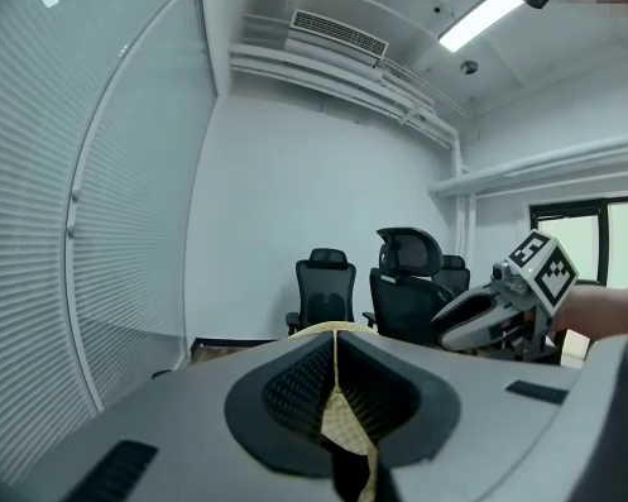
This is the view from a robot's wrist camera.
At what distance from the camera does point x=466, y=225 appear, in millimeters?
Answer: 2088 millimeters.
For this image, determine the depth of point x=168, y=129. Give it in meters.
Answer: 0.84 meters.
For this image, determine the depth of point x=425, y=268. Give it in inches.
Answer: 23 inches.
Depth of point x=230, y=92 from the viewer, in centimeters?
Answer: 166 centimeters.
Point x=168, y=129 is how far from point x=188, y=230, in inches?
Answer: 32 inches.
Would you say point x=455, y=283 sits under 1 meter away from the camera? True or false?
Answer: False.
